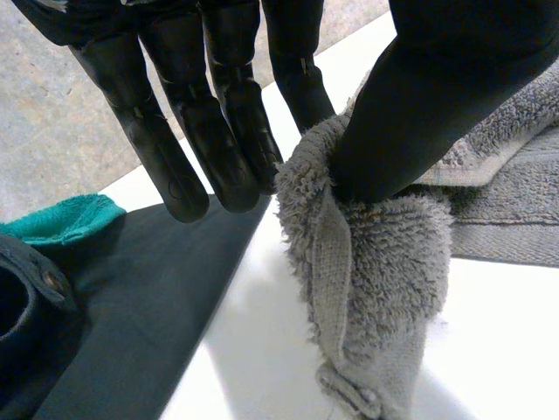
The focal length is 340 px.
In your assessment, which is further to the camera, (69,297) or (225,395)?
(69,297)

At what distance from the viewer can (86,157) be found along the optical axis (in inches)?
22.15

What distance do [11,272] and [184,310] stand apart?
0.302 ft

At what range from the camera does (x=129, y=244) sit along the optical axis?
26.3 cm

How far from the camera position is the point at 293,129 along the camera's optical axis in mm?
376

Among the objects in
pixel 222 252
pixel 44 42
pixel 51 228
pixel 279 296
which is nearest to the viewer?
pixel 279 296

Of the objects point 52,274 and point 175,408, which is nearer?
point 175,408

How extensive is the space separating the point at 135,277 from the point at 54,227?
9.4 cm

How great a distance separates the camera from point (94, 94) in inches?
21.25

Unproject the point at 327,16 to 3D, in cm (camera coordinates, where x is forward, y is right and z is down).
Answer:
(66.3, 9.1, -38.3)

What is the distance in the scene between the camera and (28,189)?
541mm

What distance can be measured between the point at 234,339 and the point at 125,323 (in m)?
0.078

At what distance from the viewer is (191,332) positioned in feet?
0.602

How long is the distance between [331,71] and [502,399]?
1.578 feet

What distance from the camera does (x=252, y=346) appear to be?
0.543ft

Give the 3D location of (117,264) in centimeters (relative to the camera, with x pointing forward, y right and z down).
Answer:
(25.0, -11.9, 3.8)

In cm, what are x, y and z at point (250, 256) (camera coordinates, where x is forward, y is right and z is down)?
(22.0, -1.9, 2.8)

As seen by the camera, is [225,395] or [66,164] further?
[66,164]

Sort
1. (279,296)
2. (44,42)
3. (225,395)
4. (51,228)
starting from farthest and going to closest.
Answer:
1. (44,42)
2. (51,228)
3. (279,296)
4. (225,395)

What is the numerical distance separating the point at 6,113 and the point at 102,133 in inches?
4.99

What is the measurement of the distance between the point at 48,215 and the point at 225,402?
221 millimetres

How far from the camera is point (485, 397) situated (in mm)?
118

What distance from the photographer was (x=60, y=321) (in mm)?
204
